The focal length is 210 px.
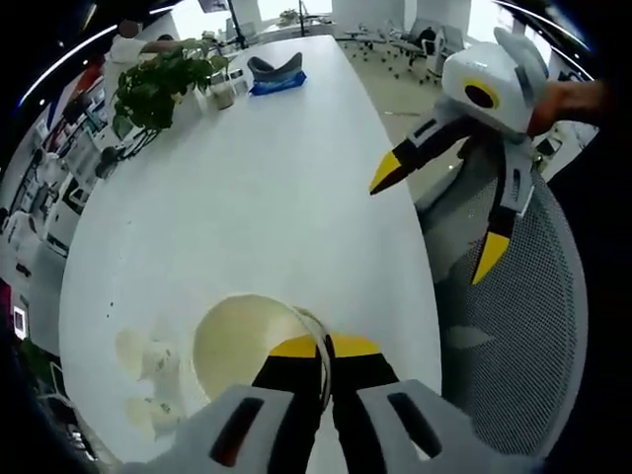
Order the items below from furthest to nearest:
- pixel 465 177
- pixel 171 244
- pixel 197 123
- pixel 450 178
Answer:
pixel 197 123, pixel 171 244, pixel 450 178, pixel 465 177

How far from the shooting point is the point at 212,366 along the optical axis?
114mm

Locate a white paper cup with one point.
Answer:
[242,341]

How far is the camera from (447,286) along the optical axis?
239 millimetres

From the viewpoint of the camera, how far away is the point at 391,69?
2277 mm

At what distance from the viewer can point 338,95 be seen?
0.469 meters

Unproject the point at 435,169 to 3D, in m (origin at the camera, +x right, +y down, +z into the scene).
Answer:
(0.867, -0.502, 1.351)

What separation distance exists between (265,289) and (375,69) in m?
3.349

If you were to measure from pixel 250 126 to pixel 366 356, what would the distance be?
50.9 cm

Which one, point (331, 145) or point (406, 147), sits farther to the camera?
point (331, 145)

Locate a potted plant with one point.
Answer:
[158, 84]

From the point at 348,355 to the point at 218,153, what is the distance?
1.508ft

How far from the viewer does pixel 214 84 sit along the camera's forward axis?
0.440 meters

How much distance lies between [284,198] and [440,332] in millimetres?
306

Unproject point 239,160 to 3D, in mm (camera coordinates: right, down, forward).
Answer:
(-164, -151, 376)

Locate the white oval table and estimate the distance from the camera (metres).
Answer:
(247,188), 0.339 metres

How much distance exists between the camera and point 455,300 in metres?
0.225

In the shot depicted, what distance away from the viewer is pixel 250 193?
33.2 cm

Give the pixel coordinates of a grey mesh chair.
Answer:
[514, 326]

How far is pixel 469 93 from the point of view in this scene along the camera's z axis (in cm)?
9.1

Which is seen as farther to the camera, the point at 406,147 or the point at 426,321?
the point at 426,321
